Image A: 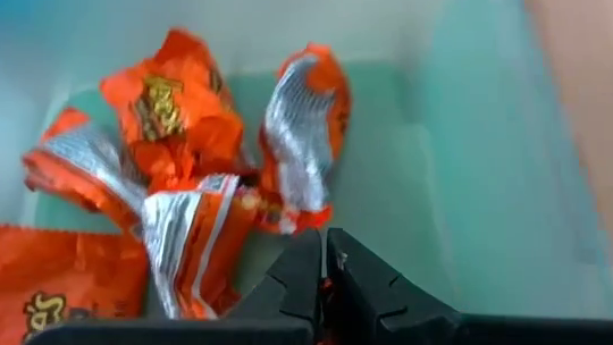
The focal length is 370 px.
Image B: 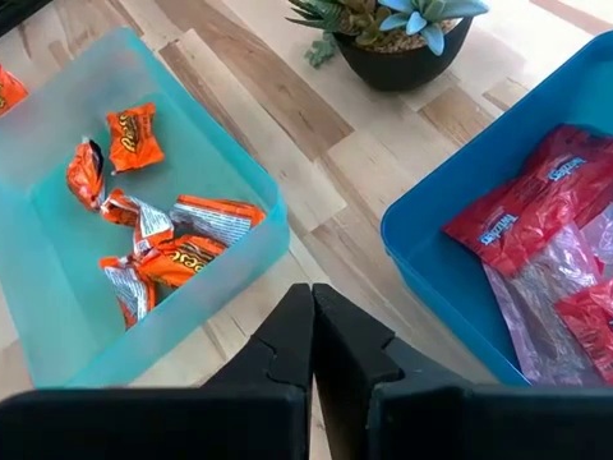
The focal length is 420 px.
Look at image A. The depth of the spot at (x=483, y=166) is 150 millimeters.
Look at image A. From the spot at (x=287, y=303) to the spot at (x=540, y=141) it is 137 millimeters.
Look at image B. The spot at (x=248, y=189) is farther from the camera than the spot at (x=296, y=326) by 252 millimeters.
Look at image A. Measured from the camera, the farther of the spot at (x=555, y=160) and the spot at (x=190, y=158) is the spot at (x=555, y=160).
